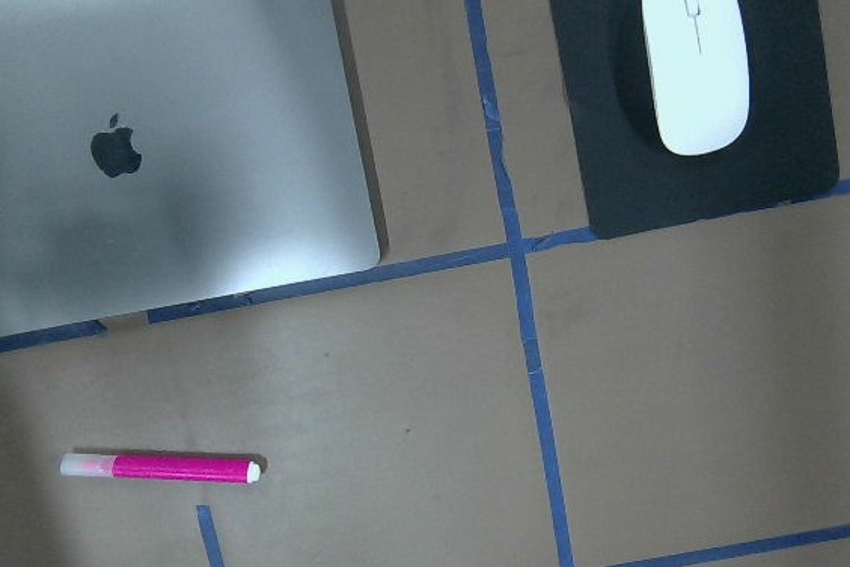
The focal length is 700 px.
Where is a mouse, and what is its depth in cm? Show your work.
Location: (694, 33)
Opposite edges: (650, 72), (747, 60)
Span in pixels = √((747 − 650)² + (72 − 60)²) = 98 px
True span ≈ 6.0 cm
Distance from the camera = focal length × true span / span in pixels = 700 × 6.0 / 98 = 42.9 cm
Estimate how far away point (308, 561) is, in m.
0.500
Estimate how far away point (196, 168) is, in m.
0.445
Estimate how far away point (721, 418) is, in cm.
48.4
